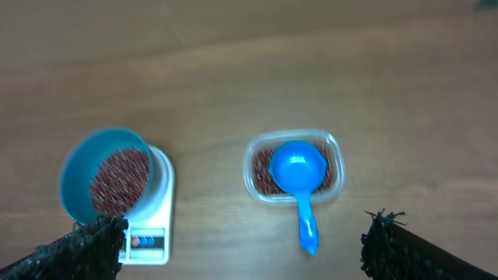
forward TCP travel left to the scale at (145, 250)	25.6 cm
the blue scoop at (298, 162) side relative to gripper (left/right)	right
the scale at (145, 250) left/right from fingers	18.5 cm to the left
